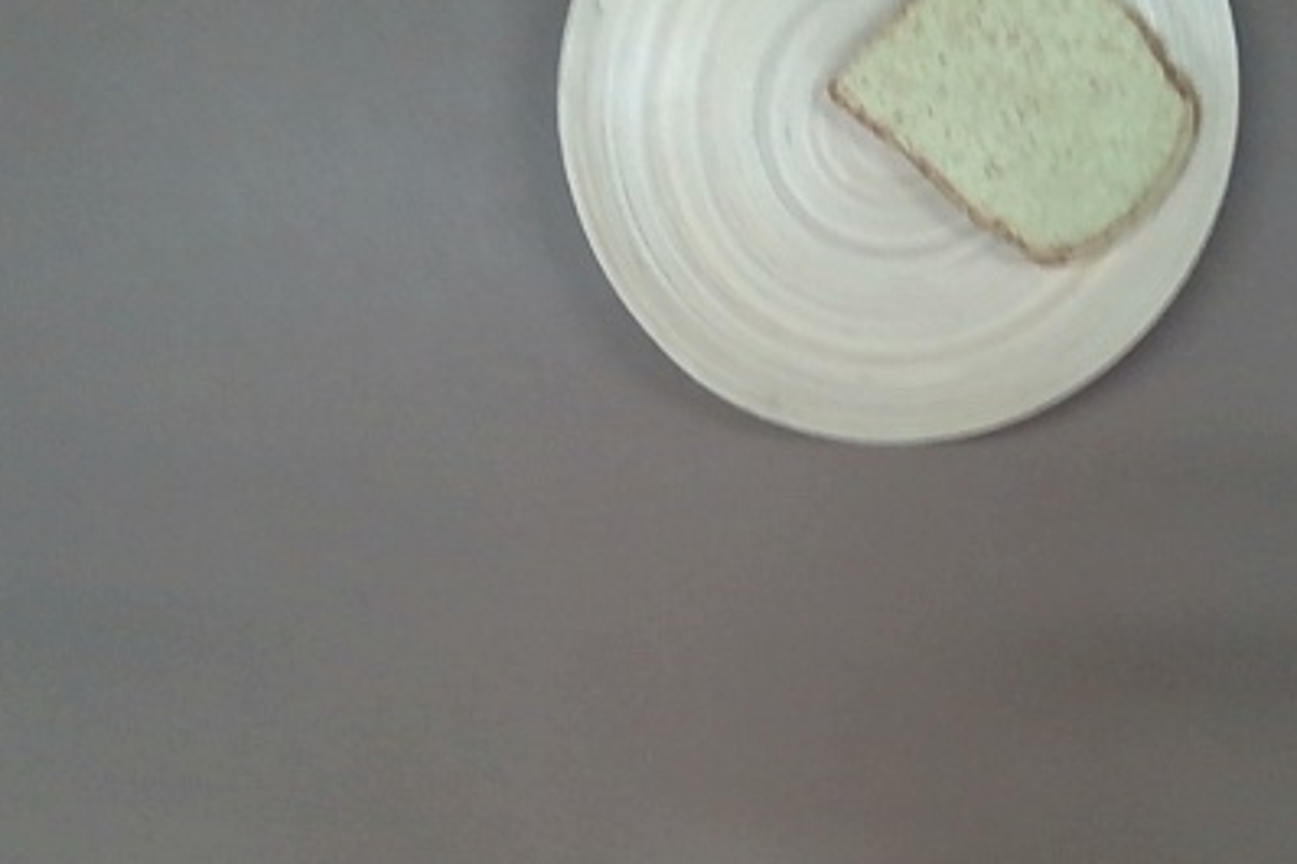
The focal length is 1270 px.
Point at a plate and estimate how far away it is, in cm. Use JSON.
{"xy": [806, 278], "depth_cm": 60.1}
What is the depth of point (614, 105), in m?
0.579
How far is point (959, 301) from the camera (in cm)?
60.1
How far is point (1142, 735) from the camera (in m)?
0.645
